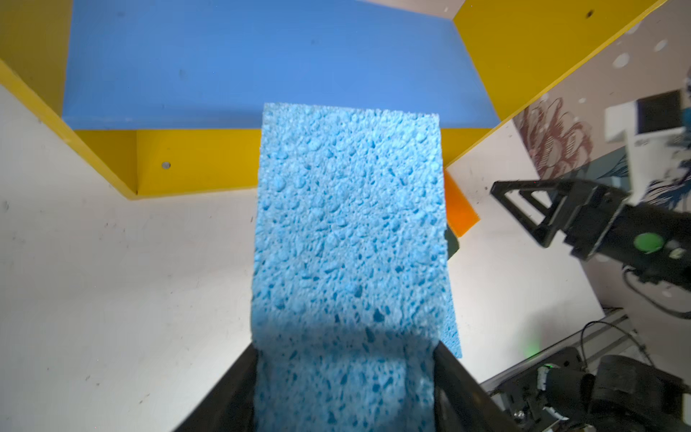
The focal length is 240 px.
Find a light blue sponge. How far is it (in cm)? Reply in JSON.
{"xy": [351, 231], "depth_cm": 8.8}
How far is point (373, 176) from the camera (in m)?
0.093
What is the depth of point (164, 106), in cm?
20.7
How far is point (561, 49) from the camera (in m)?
0.291
